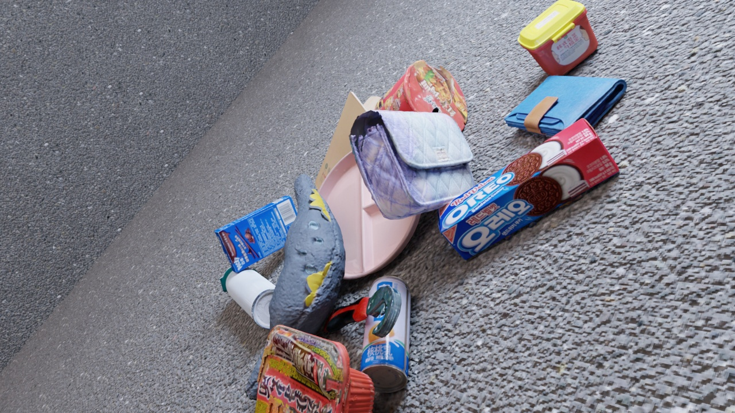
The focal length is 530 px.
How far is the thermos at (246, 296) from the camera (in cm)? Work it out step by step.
Opposite edges: (221, 278), (270, 327)
Actual size across the line of sight ≈ 12.3 cm
Size in the image = √((270 − 221)² + (327 − 278)²) = 69 px
Depth = focal length × actual size / size in the image = 530 × 12.3 / 69 = 94.5 cm
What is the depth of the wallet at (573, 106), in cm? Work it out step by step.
Opposite edges: (505, 120), (626, 84)
Actual size across the line of sight ≈ 16.9 cm
Size in the image = √((626 − 505)² + (120 − 84)²) = 126 px
Depth = focal length × actual size / size in the image = 530 × 16.9 / 126 = 71.1 cm
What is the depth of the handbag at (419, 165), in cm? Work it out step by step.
Opposite edges: (354, 157), (473, 157)
Actual size across the line of sight ≈ 15.6 cm
Size in the image = 473 − 354 = 119 px
Depth = focal length × actual size / size in the image = 530 × 15.6 / 119 = 69.5 cm
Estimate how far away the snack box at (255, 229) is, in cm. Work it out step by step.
Opposite edges: (223, 251), (296, 214)
Actual size across the line of sight ≈ 15.3 cm
Size in the image = √((296 − 223)² + (251 − 214)²) = 82 px
Depth = focal length × actual size / size in the image = 530 × 15.3 / 82 = 98.9 cm
